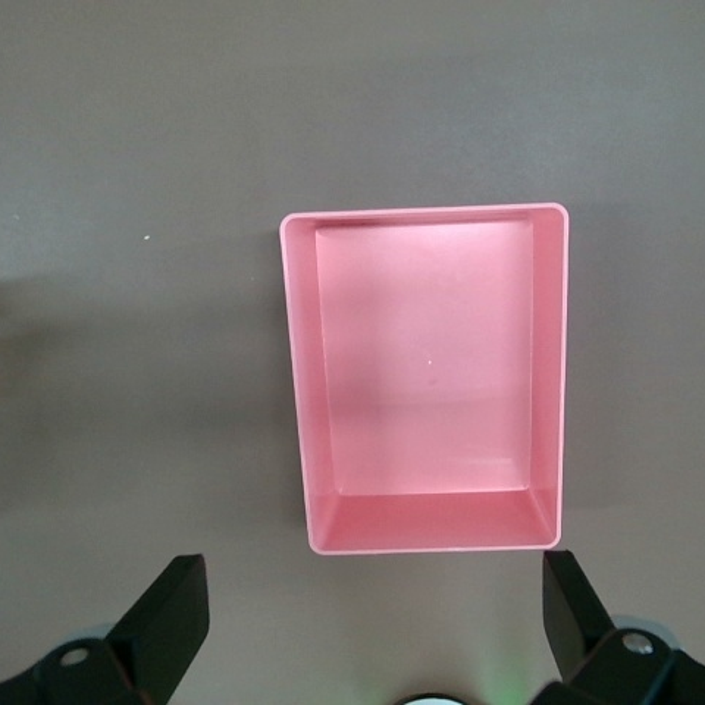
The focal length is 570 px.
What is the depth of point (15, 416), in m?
0.626
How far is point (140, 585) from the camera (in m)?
0.675
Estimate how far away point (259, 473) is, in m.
0.637
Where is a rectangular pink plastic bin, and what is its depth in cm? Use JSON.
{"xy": [428, 312], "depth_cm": 59.1}
